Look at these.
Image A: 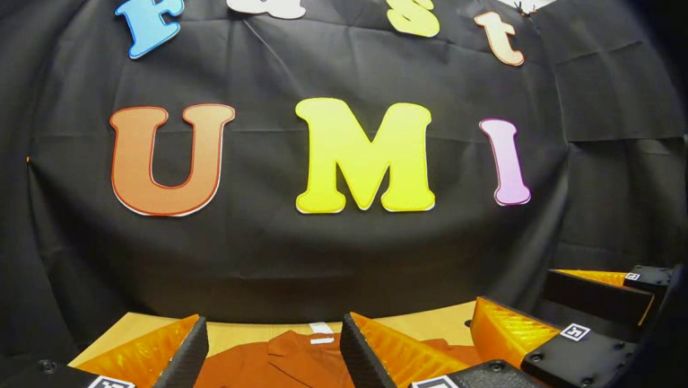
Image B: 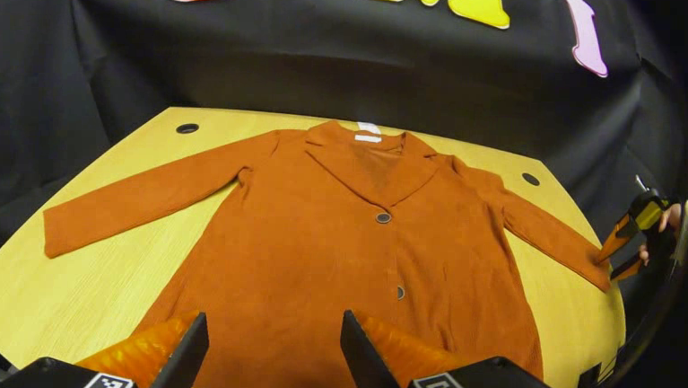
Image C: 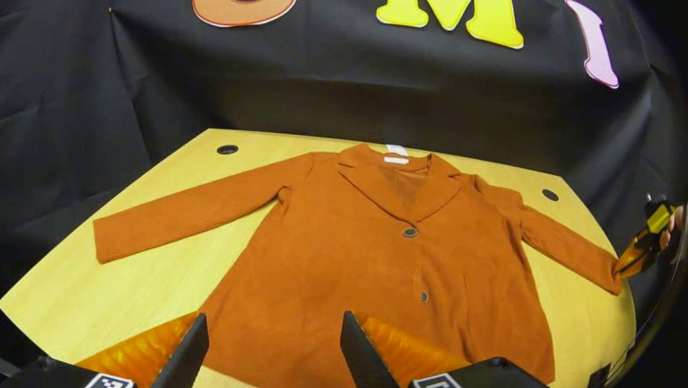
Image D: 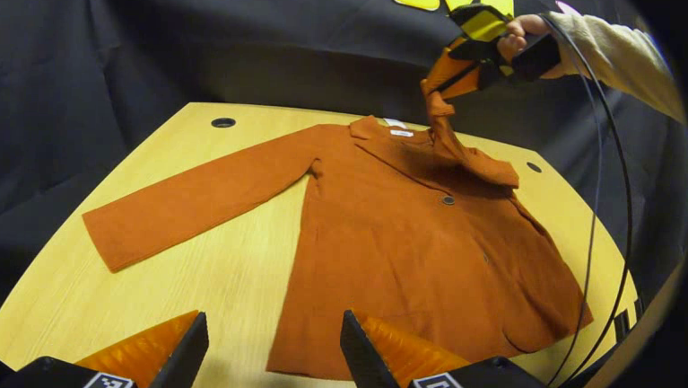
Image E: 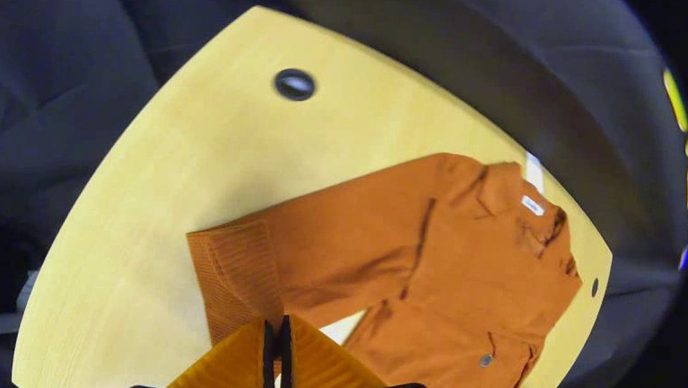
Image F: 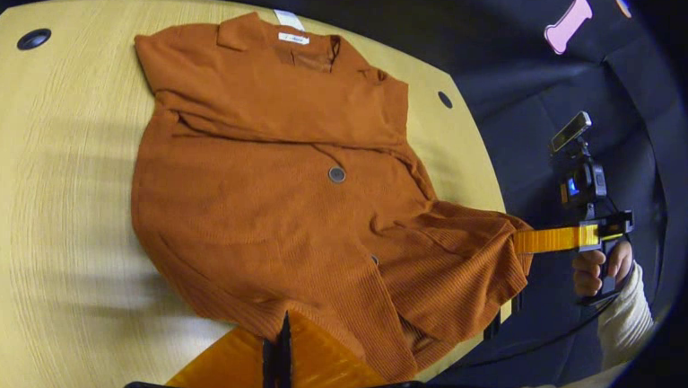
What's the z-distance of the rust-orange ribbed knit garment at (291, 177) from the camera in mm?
approx. 334 mm
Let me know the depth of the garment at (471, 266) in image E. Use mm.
approx. 323 mm
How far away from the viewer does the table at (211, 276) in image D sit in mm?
approx. 259 mm
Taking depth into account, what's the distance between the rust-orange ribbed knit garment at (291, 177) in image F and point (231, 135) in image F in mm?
approx. 91 mm
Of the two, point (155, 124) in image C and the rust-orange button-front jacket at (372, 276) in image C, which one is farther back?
point (155, 124) in image C
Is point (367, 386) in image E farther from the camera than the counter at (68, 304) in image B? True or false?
false
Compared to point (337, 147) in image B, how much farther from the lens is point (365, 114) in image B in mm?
approx. 97 mm
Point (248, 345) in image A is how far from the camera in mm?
approx. 533 mm
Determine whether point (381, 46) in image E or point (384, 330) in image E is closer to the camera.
point (384, 330) in image E
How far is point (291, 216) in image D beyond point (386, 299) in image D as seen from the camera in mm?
approx. 85 mm
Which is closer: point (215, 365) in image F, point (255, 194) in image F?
point (215, 365) in image F
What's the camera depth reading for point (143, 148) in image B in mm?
approx. 479 mm
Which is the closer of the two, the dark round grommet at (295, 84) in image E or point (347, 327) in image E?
point (347, 327) in image E
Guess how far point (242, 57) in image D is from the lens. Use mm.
approx. 558 mm
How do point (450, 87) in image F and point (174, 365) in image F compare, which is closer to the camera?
point (174, 365) in image F
